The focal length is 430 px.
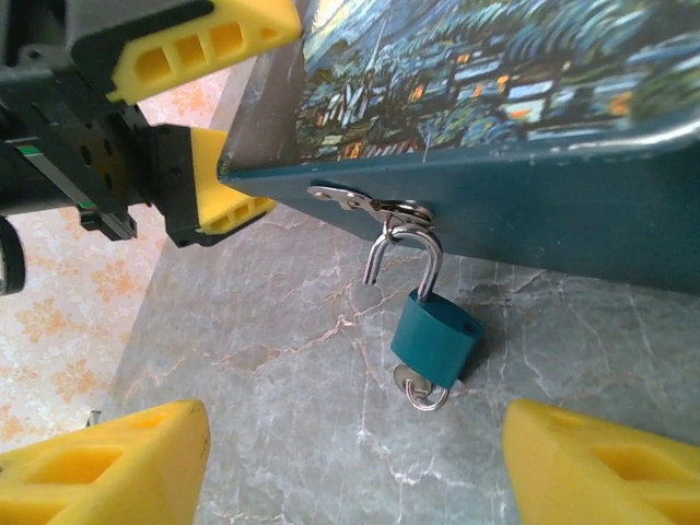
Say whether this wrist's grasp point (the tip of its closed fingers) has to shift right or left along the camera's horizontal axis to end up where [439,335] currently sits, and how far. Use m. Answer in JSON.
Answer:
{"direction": "right", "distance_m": 0.025}

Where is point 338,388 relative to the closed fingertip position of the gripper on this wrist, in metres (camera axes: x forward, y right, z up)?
(0.094, -0.007, -0.022)

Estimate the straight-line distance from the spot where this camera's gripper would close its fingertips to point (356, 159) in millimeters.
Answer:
58

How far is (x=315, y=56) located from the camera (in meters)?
0.126

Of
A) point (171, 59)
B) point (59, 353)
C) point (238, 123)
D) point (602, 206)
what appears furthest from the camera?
point (59, 353)

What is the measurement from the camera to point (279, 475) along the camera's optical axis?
0.658 feet

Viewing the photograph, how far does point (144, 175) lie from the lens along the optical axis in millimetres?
203

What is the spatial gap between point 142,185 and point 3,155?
65 mm

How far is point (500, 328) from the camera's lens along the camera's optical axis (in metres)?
0.134

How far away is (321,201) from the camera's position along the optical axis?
13.4cm

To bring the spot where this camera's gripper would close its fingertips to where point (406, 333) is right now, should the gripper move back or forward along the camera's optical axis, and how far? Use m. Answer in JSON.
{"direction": "forward", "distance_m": 0.042}

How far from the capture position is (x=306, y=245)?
0.252m

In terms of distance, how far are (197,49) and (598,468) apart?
13.9 centimetres

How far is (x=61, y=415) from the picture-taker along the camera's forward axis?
57.1 centimetres

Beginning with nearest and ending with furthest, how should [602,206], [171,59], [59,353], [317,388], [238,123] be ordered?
[602,206] → [171,59] → [238,123] → [317,388] → [59,353]

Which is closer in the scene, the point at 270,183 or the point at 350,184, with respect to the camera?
the point at 350,184

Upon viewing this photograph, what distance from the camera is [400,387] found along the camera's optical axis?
15.9cm

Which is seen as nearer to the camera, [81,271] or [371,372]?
[371,372]

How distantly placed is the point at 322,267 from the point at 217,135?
8.7 cm

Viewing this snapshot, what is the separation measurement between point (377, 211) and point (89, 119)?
88 millimetres

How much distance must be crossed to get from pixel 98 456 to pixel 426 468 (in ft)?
0.330

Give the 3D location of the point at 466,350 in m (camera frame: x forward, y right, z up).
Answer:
(0.128, 0.034, -0.027)

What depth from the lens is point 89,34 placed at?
10.4 centimetres

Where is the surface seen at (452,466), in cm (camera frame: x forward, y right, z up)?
(13.1, 3.0, -6.4)

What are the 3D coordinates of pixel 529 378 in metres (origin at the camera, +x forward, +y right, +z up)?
(0.121, 0.050, -0.034)

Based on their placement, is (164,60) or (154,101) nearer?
(164,60)

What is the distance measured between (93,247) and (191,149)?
44.8 centimetres
